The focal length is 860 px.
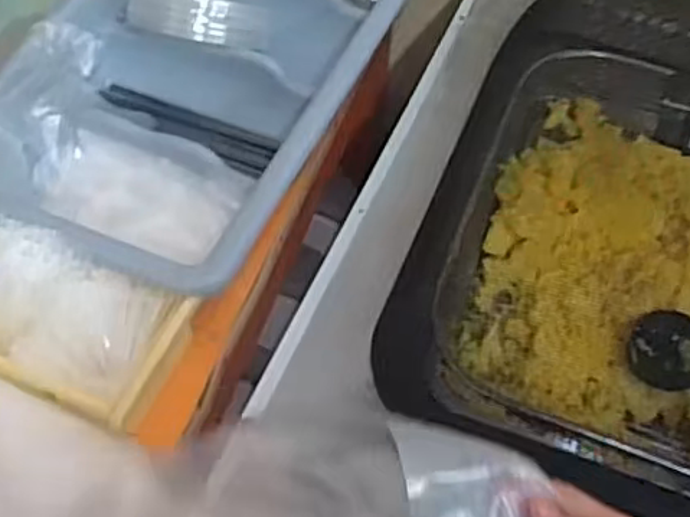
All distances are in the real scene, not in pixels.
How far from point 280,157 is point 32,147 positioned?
223 millimetres

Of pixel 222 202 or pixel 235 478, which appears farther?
pixel 222 202

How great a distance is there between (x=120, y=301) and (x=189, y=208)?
0.378 ft

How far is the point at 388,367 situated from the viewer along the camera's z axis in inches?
25.57

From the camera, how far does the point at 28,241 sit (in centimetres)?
62.5

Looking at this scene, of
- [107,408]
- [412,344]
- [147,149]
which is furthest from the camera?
[147,149]

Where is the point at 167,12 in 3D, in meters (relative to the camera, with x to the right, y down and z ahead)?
(-0.161, -0.224, 0.775)

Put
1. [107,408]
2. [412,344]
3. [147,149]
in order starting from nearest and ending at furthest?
1. [107,408]
2. [412,344]
3. [147,149]

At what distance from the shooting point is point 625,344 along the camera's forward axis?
62.8 centimetres

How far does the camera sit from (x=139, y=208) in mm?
721

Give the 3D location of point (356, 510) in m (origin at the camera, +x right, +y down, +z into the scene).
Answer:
(0.006, 0.129, 0.449)

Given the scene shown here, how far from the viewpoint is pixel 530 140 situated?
0.78 m

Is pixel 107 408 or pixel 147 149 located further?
pixel 147 149

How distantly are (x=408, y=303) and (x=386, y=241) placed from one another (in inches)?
3.02

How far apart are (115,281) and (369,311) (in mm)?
193

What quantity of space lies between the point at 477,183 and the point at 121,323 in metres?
0.29

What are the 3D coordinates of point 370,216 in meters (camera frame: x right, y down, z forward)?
(0.023, -0.036, 0.733)

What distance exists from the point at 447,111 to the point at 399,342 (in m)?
0.25

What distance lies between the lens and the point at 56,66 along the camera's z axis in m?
0.76

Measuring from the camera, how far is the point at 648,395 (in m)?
0.62

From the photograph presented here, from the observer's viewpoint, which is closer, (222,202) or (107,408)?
(107,408)

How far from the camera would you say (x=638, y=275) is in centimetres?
64.8

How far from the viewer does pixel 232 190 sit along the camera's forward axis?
706 millimetres
